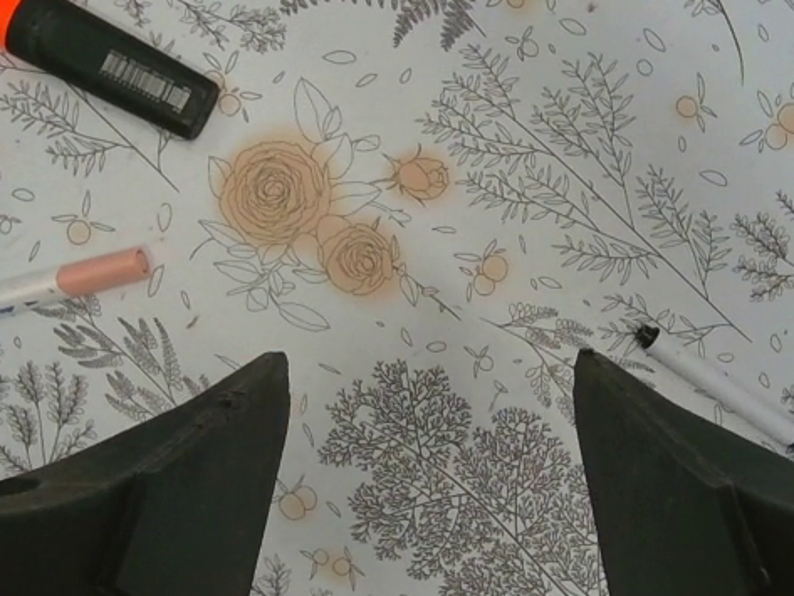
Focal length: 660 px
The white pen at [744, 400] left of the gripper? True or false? False.
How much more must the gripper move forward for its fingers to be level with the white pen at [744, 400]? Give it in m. About 0.045 m.
